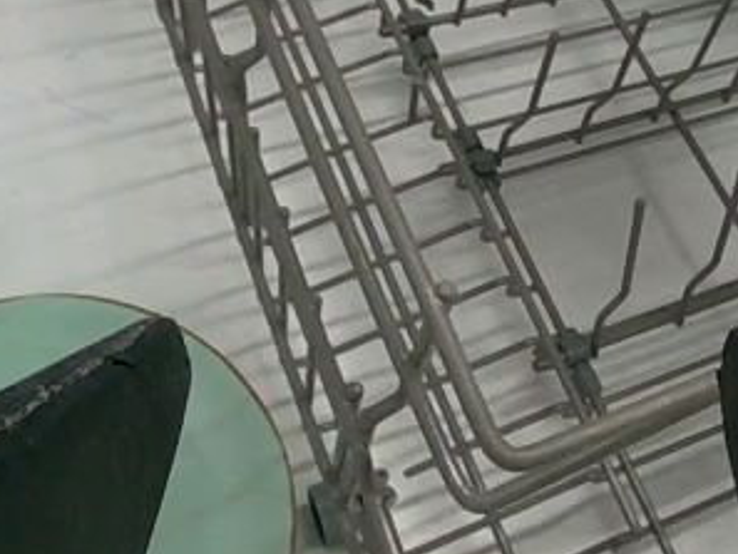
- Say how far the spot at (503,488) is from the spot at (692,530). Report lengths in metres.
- 0.244 m
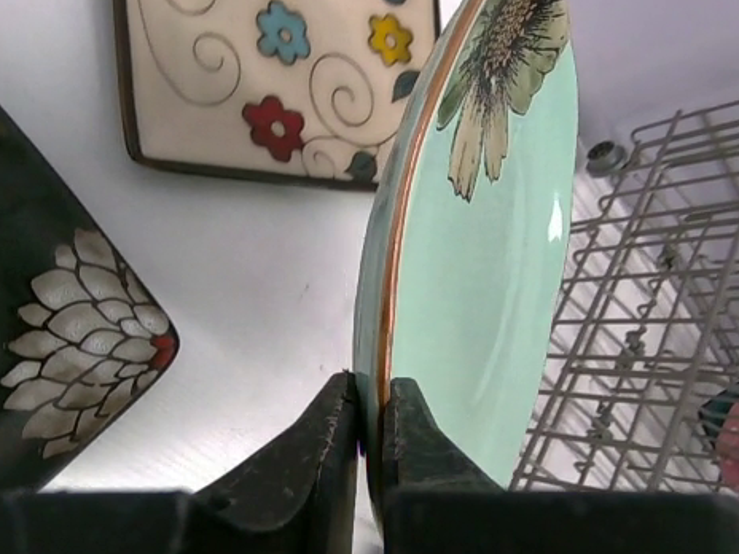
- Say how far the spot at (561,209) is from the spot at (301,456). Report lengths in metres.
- 0.159 m
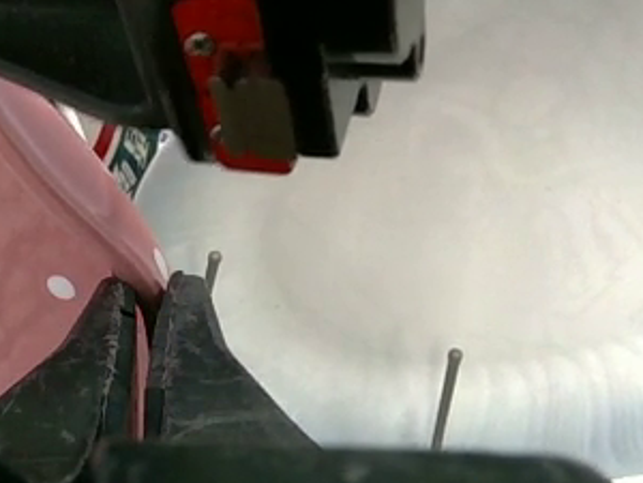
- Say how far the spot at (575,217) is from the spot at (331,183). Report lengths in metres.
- 0.079 m
